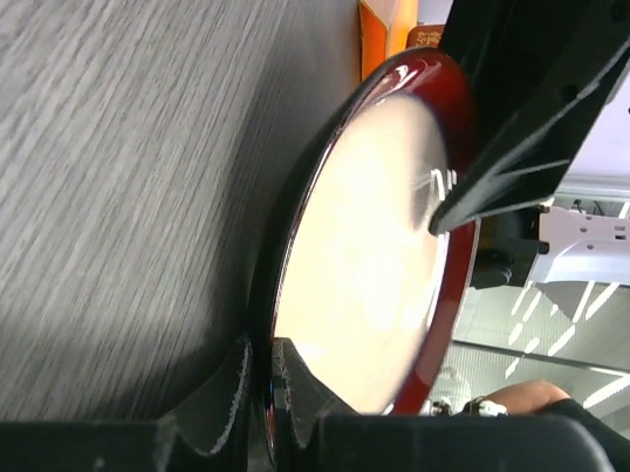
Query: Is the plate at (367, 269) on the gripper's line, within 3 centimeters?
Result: no
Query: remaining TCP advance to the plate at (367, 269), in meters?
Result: Roughly 0.062 meters ahead of the tips.
